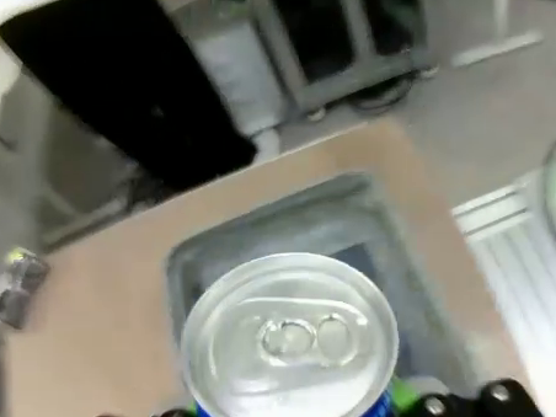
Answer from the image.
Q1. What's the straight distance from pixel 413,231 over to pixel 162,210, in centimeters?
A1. about 31.3 cm

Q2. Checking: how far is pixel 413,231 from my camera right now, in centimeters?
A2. about 44.8 cm

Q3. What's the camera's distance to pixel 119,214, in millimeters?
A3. about 1799 mm

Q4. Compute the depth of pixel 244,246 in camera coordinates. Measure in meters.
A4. about 0.455 m

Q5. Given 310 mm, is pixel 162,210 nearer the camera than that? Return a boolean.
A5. false

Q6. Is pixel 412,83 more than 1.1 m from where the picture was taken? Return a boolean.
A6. true

